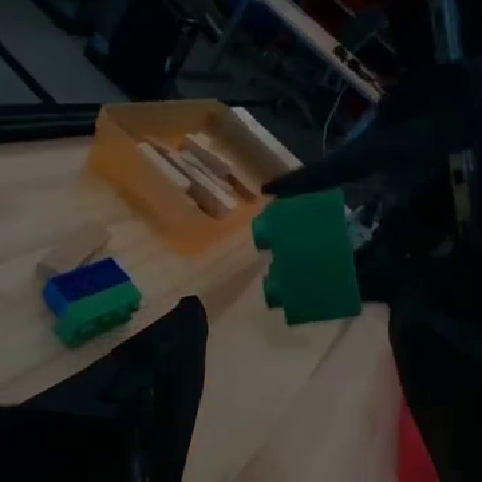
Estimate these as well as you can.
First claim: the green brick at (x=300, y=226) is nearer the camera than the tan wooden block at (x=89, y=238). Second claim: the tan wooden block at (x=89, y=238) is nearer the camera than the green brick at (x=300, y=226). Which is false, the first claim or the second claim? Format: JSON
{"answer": "the second claim"}
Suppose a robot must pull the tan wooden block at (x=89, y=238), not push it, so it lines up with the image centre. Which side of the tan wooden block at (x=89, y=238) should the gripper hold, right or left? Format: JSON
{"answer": "right"}
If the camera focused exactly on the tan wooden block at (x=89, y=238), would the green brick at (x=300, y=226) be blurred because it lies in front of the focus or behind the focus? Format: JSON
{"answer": "in front of the focus"}
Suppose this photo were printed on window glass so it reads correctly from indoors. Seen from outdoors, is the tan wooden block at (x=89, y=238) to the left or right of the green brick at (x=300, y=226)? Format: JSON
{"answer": "right"}
